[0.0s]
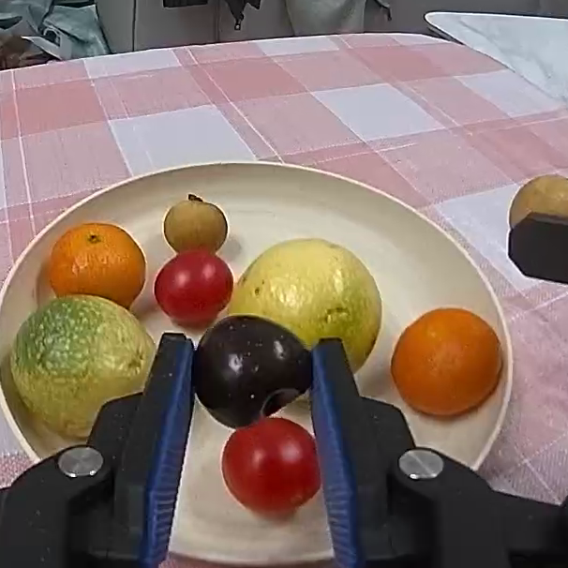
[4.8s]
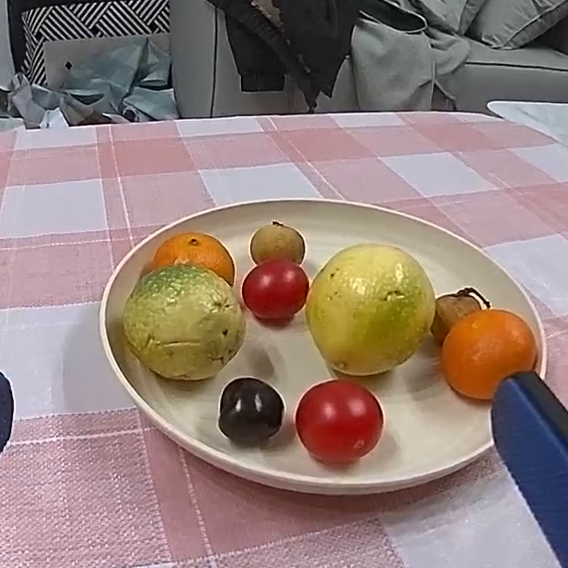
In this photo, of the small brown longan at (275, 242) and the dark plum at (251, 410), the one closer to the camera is the dark plum.
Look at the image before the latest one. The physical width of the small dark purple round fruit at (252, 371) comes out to 2.4cm.
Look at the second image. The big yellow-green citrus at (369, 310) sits 21.4cm from the camera.
